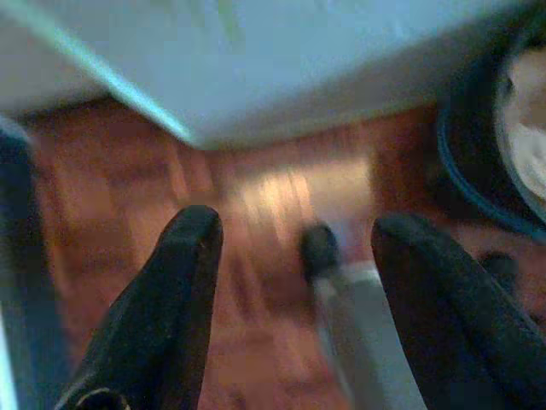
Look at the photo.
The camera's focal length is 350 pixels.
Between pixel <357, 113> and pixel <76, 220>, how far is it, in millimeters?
Roughly 570 millimeters.
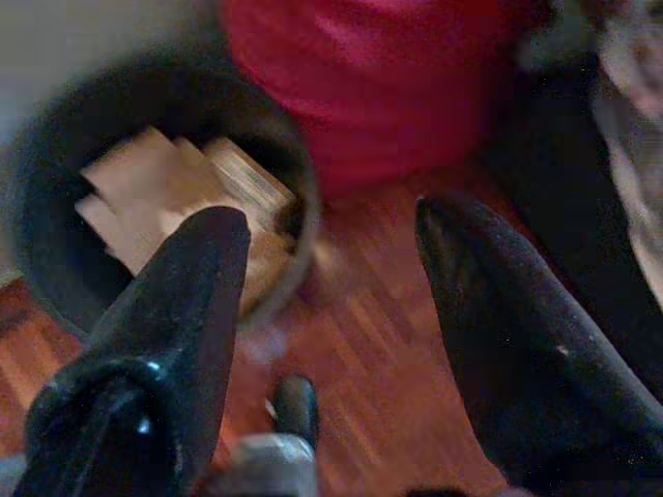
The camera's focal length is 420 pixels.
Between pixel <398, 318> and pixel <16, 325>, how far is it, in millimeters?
Roughly 620 millimeters.
